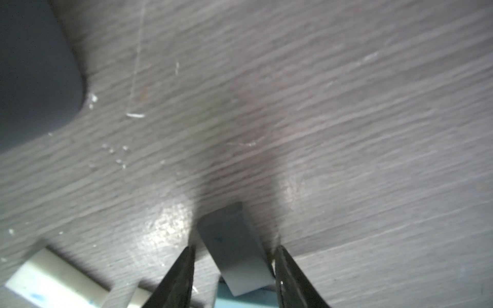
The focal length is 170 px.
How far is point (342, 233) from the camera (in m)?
0.092
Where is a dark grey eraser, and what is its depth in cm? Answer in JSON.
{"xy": [228, 233], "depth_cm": 8.5}
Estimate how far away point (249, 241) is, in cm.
8.5
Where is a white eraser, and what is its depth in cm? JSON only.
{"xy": [47, 280], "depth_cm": 9.2}
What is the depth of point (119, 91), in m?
0.072
